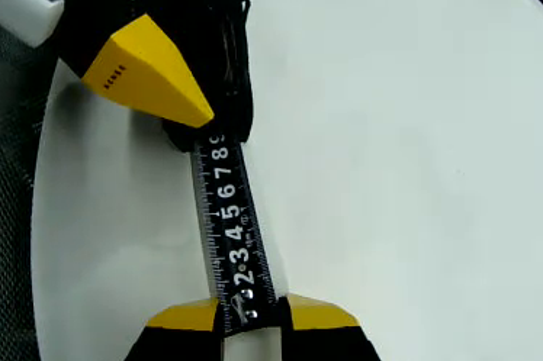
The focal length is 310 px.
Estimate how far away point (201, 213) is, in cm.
13.4
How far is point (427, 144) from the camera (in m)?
0.158
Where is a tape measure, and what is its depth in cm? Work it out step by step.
Pixel: (234, 248)
Edges: (201, 240), (259, 226)
Apparent size = √((259 − 201)² + (240 − 226)²) = 60 px
True size ≈ 2.5 cm
Depth = focal length × true size / apparent size = 310 × 2.5 / 60 = 12.9 cm
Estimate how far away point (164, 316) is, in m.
0.086
